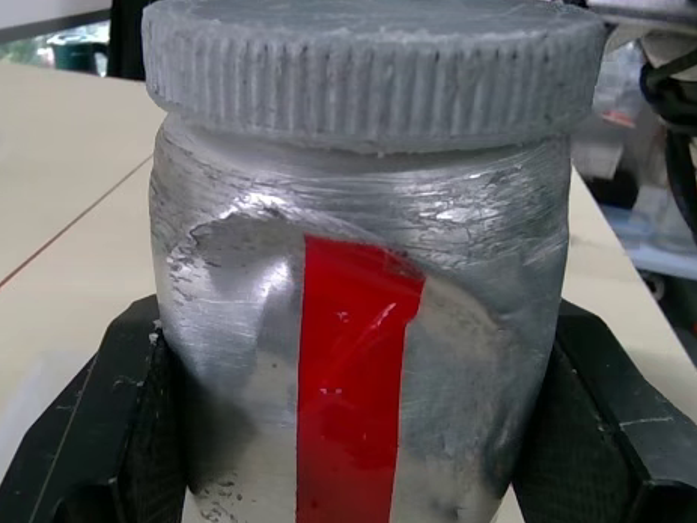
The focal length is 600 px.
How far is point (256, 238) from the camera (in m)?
0.060
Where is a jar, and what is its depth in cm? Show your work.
Position in the image: (348, 406)
Endpoints: (158, 301), (559, 301)
Size in the image = 559 - 158 = 401 px
Physical size ≈ 4.6 cm
Distance = focal length * physical size / size in the image = 600 * 4.6 / 401 = 6.9 cm
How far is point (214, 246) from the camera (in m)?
0.063
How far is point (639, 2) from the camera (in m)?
0.096
